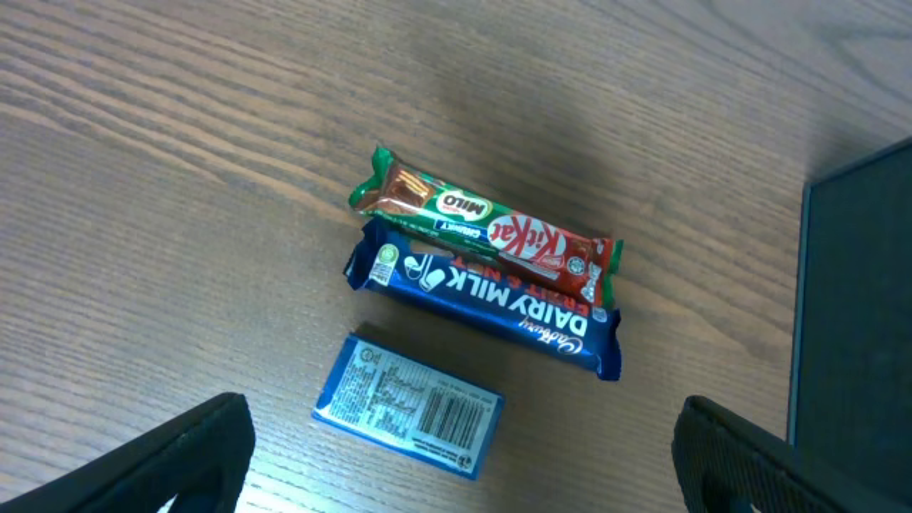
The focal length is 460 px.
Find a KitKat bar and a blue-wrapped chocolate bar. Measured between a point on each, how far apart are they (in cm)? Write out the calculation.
KitKat bar: pixel (565, 261), depth ≈ 23.1 cm
Blue-wrapped chocolate bar: pixel (406, 270), depth ≈ 22.1 cm
Gap in the image plane ≈ 7.8 cm
Depth gap = 23.1 − 22.1 = 1.0 cm
Straight-line distance = √(gap in the image plane² + depth gap²) = √(7.8² + 1.0²) = 7.9 cm
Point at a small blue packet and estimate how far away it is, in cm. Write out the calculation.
Position in the image: (391, 399)
Opposite edges: (329, 374), (490, 440)
Span in the image = √((490 − 329)² + (440 − 374)²) = 174 px
Physical span ≈ 7.5 cm
Distance = focal length × physical span / span in the image = 460 × 7.5 / 174 = 19.8 cm
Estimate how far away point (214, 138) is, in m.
0.238
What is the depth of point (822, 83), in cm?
32.1
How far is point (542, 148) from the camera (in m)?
0.269
